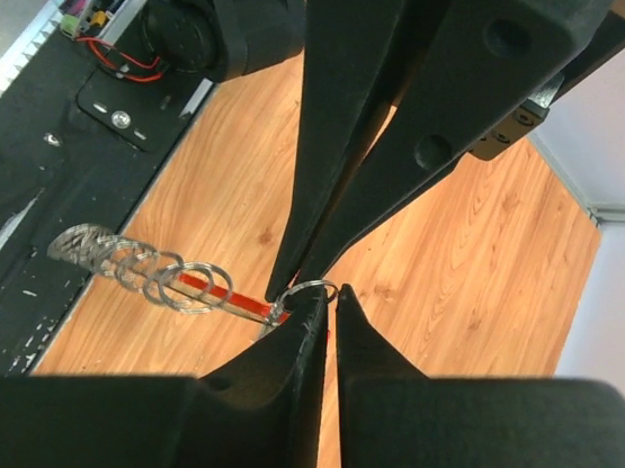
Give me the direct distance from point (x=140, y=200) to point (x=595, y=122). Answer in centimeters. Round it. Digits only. 64
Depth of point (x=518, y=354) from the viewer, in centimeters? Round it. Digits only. 73
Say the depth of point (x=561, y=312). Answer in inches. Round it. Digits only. 31
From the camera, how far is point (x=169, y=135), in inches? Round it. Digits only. 17
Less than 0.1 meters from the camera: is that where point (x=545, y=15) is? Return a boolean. True
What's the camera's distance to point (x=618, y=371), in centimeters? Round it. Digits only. 74
